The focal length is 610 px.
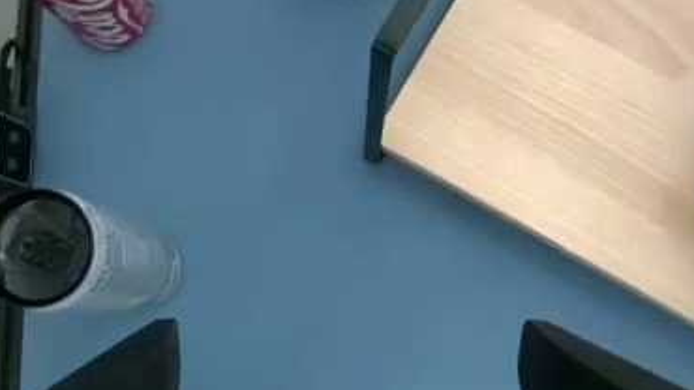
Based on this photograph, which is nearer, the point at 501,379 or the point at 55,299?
the point at 55,299

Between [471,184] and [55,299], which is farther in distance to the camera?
[471,184]

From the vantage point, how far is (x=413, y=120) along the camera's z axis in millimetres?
382

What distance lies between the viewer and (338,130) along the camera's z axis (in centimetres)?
42.6

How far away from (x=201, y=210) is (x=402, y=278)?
14.3 centimetres

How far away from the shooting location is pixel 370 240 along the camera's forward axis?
1.344ft

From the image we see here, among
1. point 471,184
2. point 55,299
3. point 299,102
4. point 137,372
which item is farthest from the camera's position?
point 299,102

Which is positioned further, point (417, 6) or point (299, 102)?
point (299, 102)

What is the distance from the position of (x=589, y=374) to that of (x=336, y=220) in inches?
12.96

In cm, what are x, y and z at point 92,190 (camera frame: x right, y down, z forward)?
(-17.7, -0.3, 41.2)

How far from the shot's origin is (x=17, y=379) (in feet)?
1.252

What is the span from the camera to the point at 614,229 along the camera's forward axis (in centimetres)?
37.1

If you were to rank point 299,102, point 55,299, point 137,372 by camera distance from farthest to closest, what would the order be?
point 299,102, point 55,299, point 137,372

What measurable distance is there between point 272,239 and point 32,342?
0.575 feet

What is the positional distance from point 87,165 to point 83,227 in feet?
0.583

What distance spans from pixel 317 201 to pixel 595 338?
0.200 meters

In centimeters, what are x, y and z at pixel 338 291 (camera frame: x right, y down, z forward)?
(-0.6, 6.4, 40.2)

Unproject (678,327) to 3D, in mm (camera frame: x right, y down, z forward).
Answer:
(211, 85, 398)

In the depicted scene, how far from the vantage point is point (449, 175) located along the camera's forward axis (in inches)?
14.75

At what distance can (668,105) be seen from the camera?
0.388m

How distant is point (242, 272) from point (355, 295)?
0.077m

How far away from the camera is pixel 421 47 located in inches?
17.27

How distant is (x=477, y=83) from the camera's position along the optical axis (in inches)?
15.29
